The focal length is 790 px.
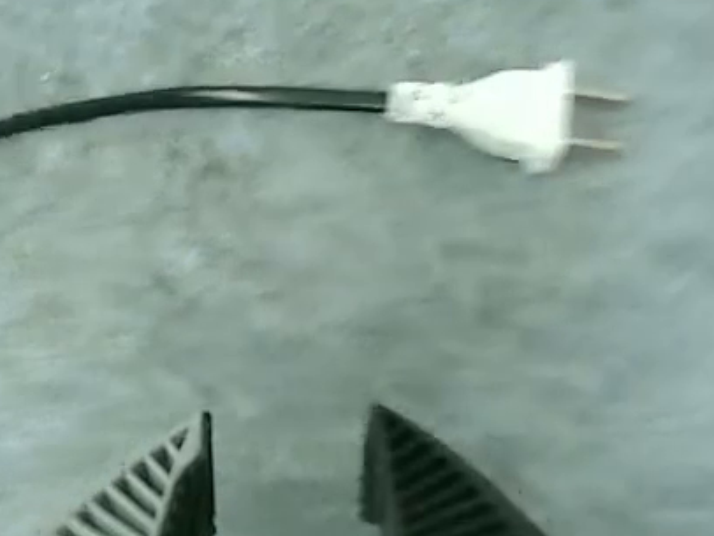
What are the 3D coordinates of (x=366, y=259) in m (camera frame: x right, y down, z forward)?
(0.002, -0.002, 0.182)

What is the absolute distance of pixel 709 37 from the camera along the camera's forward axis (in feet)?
0.680

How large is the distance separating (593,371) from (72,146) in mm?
131

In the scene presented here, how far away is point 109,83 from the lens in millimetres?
196

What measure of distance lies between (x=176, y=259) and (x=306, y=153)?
40 millimetres

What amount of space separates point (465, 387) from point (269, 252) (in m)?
0.053

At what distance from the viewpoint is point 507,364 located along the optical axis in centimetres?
17.5

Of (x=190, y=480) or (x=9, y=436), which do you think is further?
(x=9, y=436)

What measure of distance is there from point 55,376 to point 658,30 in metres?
0.167

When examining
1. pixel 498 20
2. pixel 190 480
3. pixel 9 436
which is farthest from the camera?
pixel 498 20

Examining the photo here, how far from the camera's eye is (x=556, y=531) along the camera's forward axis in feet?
0.534

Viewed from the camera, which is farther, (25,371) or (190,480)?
(25,371)

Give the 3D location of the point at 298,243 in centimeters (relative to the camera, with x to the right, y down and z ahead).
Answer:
(-1.4, -0.6, 18.3)

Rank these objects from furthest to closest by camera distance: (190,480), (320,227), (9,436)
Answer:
1. (320,227)
2. (9,436)
3. (190,480)

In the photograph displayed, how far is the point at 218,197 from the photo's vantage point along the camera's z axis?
186mm

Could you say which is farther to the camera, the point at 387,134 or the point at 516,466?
the point at 387,134

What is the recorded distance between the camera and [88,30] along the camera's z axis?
0.661 ft

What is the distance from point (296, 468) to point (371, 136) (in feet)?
0.265

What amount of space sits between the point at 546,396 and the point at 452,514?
71 millimetres

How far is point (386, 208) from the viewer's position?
7.35 inches

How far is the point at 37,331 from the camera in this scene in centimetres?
17.2

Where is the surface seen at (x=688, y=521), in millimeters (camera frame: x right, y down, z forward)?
(66, 51, 165)

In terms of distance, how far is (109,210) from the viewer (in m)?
0.183
